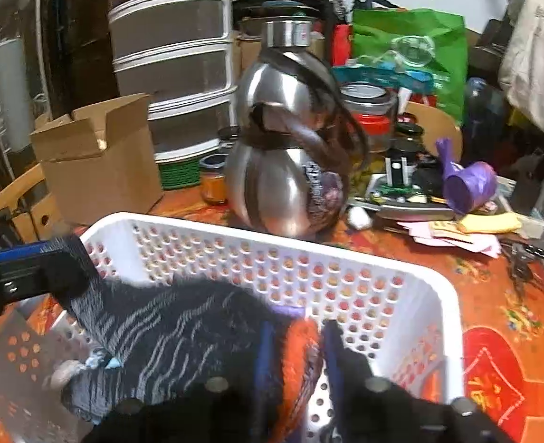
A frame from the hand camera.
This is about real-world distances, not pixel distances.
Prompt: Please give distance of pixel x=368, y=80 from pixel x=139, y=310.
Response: 89.3 cm.

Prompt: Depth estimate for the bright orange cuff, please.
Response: 11.2 cm.

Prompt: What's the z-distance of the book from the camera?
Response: No book in view, so I can't say.

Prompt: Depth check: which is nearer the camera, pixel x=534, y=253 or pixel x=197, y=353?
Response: Pixel x=197, y=353.

